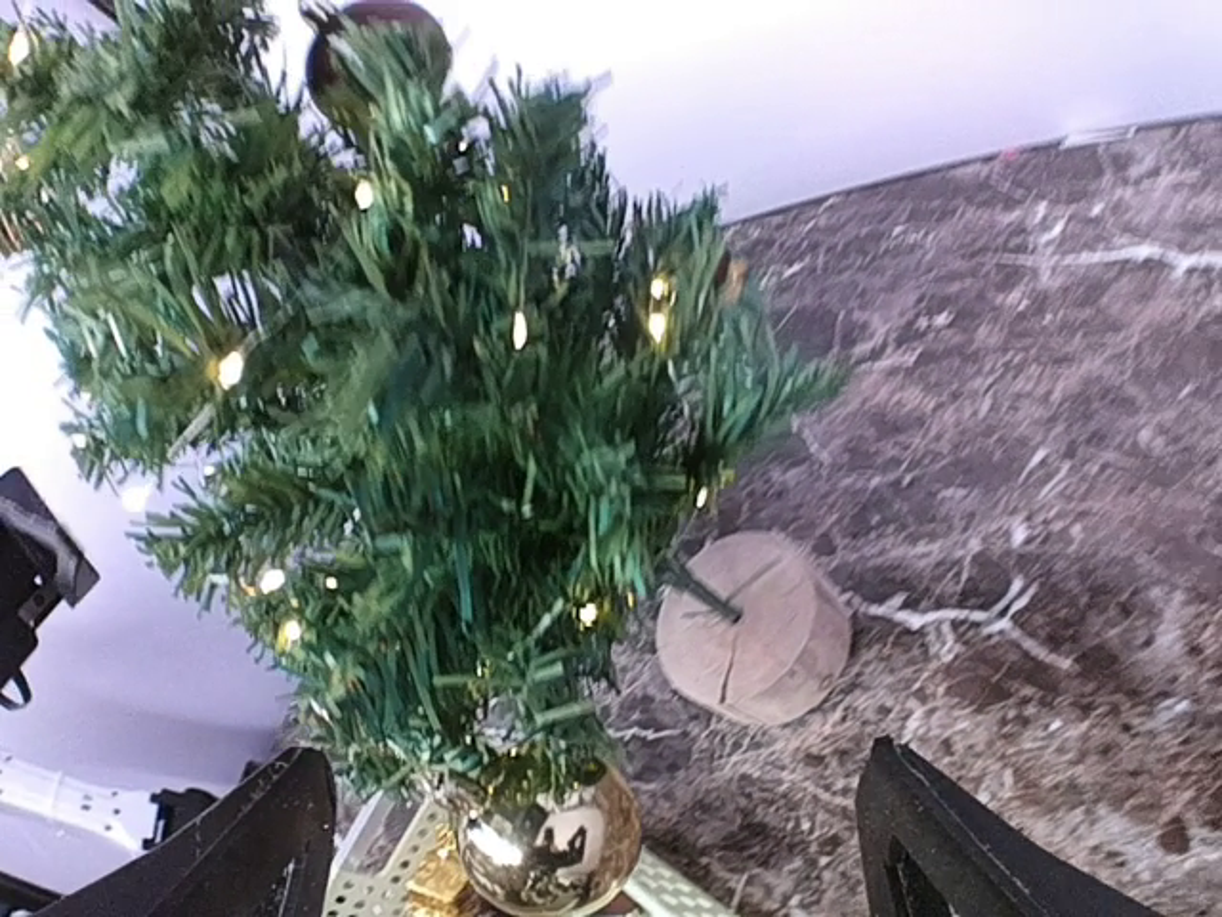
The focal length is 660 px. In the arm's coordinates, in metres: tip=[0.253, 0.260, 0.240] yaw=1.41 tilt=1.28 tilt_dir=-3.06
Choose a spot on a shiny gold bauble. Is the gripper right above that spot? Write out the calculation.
Shiny gold bauble: pixel (541, 858)
Going straight down, the gripper lands at: (930, 858)
Gap right in the picture ≈ -0.048 m
Gap up in the picture ≈ -0.002 m
Picture right, in the arm's axes = (cos(yaw), sin(yaw)) = (cos(1.41), sin(1.41)) = (0.160, 0.987)
Picture up, in the arm's axes = (-sin(yaw), cos(yaw)) = (-0.987, 0.160)
Move = gap right × picture right + gap up × picture up = -0.048 × (0.160, 0.987) + (-0.002) × (-0.987, 0.160) = (-0.006, -0.048) m
Target = tip + move = (0.253, 0.260) + (-0.006, -0.048) = (0.247, 0.212) m
Distance to move = √((-0.006)² + (-0.048)²) = 0.048 m
Lined up (within 0.02 m)? 0.048 ≥ 0.02, so no
